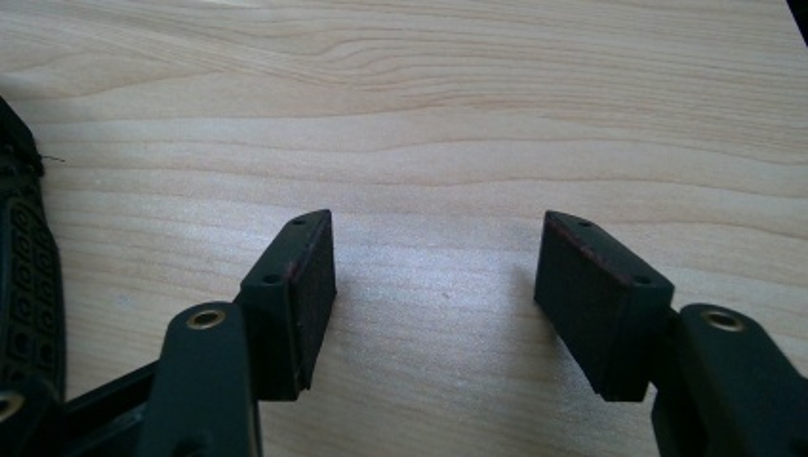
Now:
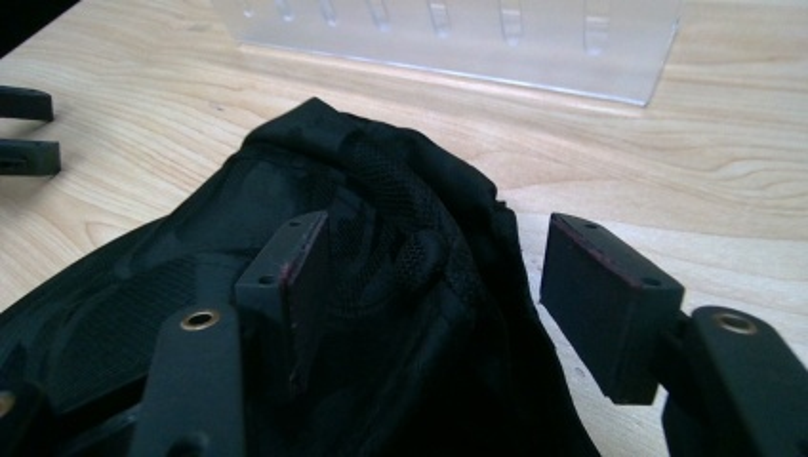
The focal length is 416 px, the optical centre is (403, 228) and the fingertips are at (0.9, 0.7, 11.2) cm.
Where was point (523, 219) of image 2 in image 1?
[95, 129]
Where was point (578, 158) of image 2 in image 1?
[179, 54]
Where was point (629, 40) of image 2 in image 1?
out of view
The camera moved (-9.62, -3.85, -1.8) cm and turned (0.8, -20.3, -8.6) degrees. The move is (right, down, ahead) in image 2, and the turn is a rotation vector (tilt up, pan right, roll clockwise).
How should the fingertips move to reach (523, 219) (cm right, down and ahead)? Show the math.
Same point in image 1: (95, 129)
Lens distortion: small
With the camera's turn undone = (95, 129) rotated by (-0.8, 20.3, 8.6) degrees = (296, 123)
Shift in x = 296 - 523 = -227 px
Pixels from centre = 296 - 403 = -107 px
Depth = (focal length × move right - pixels from centre × move ahead) / shift = (416 × (-9.62) - (-107) × (-1.8)) / (-227) = (-4001.92 - 192.6) / (-227) = -4194.52 / (-227) = 18.5 cm
Right of the camera = (x - centre x) × depth / focal length = (523 - 403) × 18.5 / 416 = 5.3 cm
Down from the camera = (y - centre y) × depth / focal length = (219 - 228) × 18.5 / 416 = -0.4 cm
From the fingertips = (right, down, depth) - fingertips = (5.3, -0.4, 18.5) - (0.9, 0.7, 11.2) = (4.4, -1.1, 7.3) cm
Between the fingers? no
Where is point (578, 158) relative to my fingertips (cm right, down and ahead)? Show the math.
Same point in image 1: (179, 54)
Lens distortion: small
With the camera's turn undone = (179, 54) rotated by (-0.8, 20.3, 8.6) degrees = (369, 60)
Shift in x = 369 - 578 = -209 px
Pixels from centre = 369 - 403 = -34 px
Depth = (focal length × move right - pixels from centre × move ahead) / shift = (416 × (-9.62) - (-34) × (-1.8)) / (-209) = (-4001.92 - 61.2) / (-209) = -4063.12 / (-209) = 19.4 cm
Right of the camera = (x - centre x) × depth / focal length = (578 - 403) × 19.4 / 416 = 8.2 cm
Down from the camera = (y - centre y) × depth / focal length = (158 - 228) × 19.4 / 416 = -3.3 cm
From the fingertips = (right, down, depth) - fingertips = (8.2, -3.3, 19.4) - (0.9, 0.7, 11.2) = (7.3, -4.0, 8.2) cm
Between the fingers? no
